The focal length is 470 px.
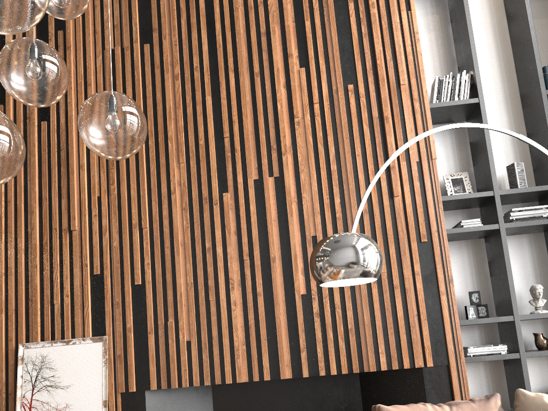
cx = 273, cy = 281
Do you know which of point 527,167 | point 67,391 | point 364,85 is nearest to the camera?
point 67,391

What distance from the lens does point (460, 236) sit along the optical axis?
3.96 metres

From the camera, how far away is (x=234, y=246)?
375cm

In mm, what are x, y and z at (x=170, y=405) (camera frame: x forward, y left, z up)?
(3785, 837, -1003)

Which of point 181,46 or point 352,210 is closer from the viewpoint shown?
point 352,210

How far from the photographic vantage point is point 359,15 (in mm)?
3959

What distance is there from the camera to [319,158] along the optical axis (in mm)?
3787

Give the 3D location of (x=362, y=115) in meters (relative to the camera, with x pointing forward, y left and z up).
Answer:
(3.82, -0.72, 1.35)

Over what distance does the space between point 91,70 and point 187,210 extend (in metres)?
1.53

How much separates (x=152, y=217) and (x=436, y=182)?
2305mm

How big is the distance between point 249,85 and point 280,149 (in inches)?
24.9

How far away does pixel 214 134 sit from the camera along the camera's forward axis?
12.8ft

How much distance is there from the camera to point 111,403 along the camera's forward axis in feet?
11.9

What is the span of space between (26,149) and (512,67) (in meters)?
4.40

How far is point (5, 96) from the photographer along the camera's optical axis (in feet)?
13.4

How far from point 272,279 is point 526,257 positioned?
224cm

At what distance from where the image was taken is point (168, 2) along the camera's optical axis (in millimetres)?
4094

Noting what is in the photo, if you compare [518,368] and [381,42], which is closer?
[518,368]

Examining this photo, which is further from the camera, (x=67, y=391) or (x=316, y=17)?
(x=316, y=17)

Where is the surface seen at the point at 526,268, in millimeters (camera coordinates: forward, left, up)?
(4048, -2185, 111)

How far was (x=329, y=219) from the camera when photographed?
3.71 metres

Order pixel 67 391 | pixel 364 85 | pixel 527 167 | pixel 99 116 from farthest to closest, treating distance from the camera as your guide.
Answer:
pixel 527 167 → pixel 364 85 → pixel 67 391 → pixel 99 116

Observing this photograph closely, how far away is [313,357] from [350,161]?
158cm
